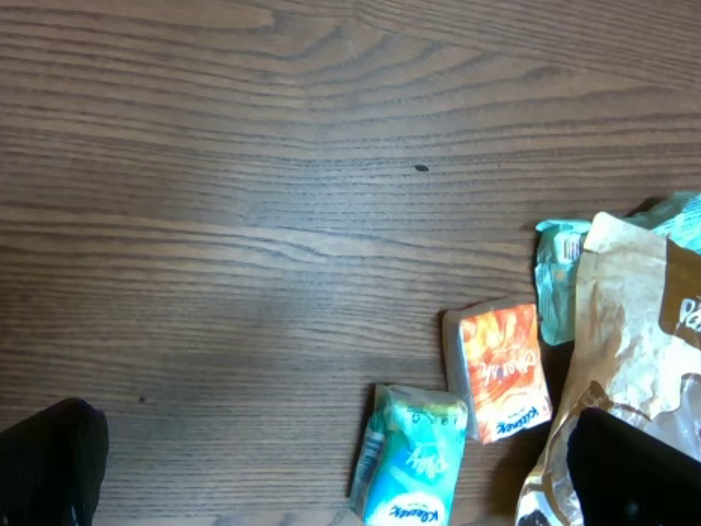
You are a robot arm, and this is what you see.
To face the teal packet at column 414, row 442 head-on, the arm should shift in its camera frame down.
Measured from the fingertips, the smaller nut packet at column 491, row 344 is 20.3cm away.
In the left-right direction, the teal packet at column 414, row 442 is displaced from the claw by 4.3cm right.
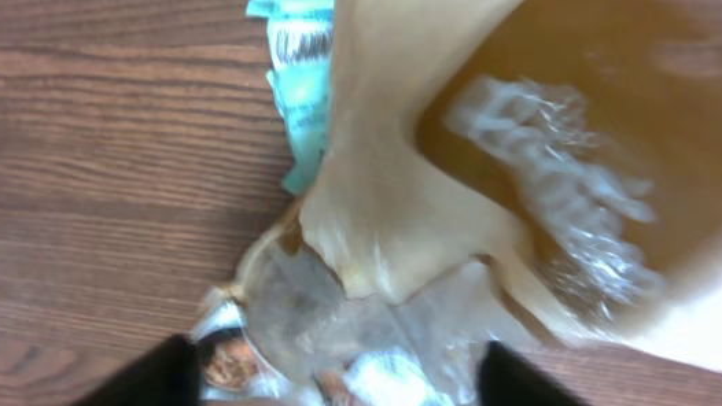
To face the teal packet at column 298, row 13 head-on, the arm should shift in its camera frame up.
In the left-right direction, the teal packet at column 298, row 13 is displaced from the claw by 1.6cm left.
